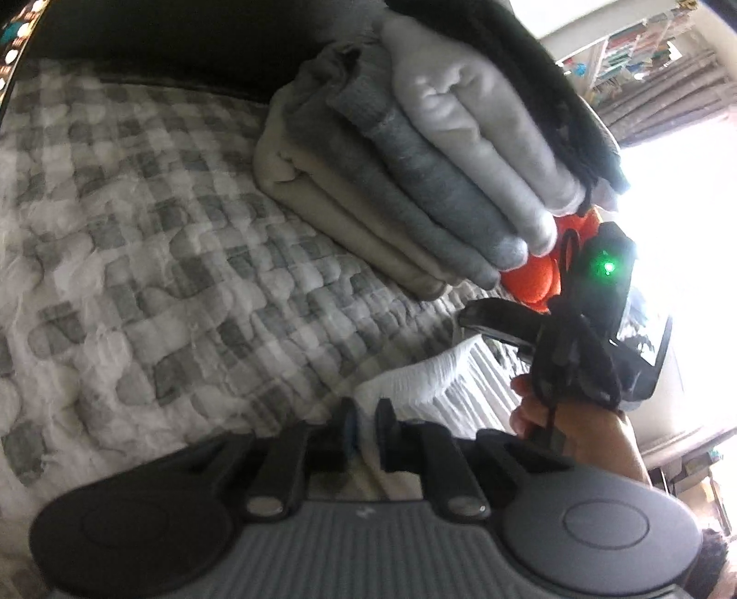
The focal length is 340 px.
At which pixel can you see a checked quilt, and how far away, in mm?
(161,276), 128 mm

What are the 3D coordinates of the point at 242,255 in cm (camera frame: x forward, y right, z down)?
(16.6, -6.2, -3.5)

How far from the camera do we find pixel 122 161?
0.128 m

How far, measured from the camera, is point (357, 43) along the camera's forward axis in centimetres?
14.4

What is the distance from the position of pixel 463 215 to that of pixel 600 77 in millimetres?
1967

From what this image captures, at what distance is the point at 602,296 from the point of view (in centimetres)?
14.9

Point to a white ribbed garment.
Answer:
(414, 377)

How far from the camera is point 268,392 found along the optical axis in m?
0.141

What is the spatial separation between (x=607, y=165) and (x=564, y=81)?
77mm

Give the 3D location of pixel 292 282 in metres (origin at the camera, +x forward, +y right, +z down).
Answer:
(0.188, -0.040, -0.024)

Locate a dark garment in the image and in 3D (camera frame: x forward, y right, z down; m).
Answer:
(552, 92), at (0.130, 0.099, -0.122)

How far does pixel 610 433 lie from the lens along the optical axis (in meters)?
0.144

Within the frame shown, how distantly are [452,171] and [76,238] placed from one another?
0.195 m

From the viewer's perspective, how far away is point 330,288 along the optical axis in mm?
214

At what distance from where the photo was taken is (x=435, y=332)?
296 millimetres

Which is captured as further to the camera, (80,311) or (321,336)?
(321,336)

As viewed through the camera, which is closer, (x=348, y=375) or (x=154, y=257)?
(x=154, y=257)

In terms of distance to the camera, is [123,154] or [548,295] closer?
[123,154]

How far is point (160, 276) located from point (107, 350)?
0.137 ft

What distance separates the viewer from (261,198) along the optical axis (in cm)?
19.8
